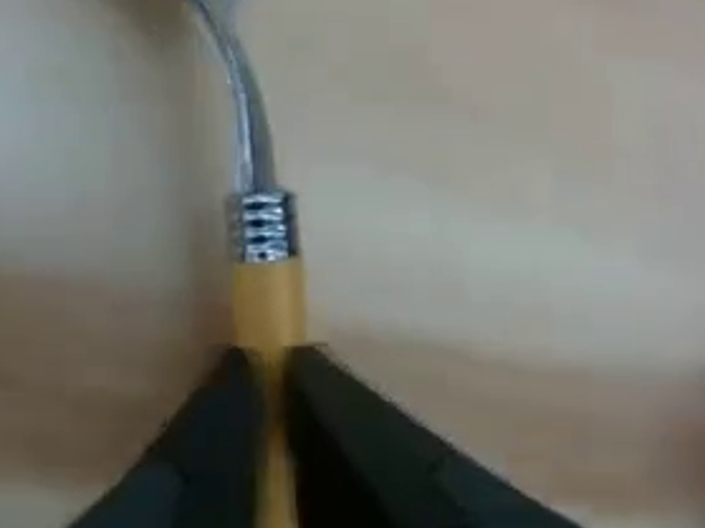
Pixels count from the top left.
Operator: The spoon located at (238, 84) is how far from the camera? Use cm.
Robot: 10.9
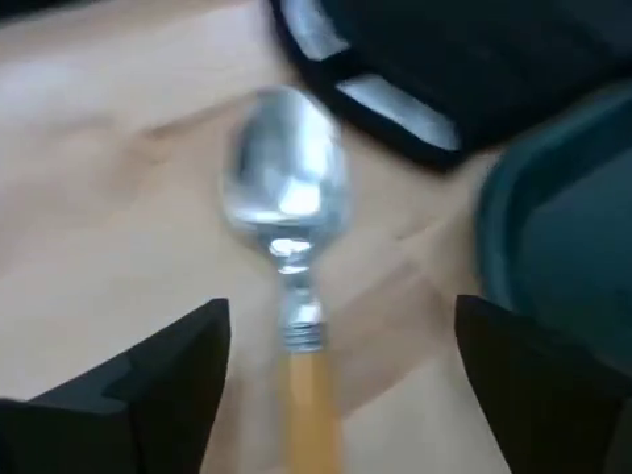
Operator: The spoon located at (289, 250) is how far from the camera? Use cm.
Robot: 13.9
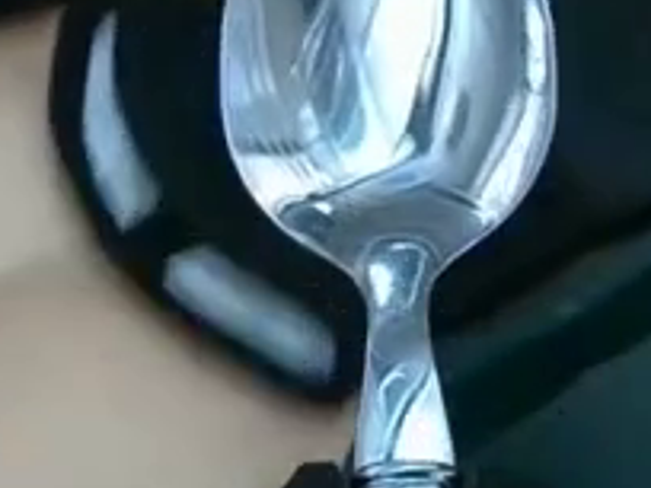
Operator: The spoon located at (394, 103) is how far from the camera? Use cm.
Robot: 12.0
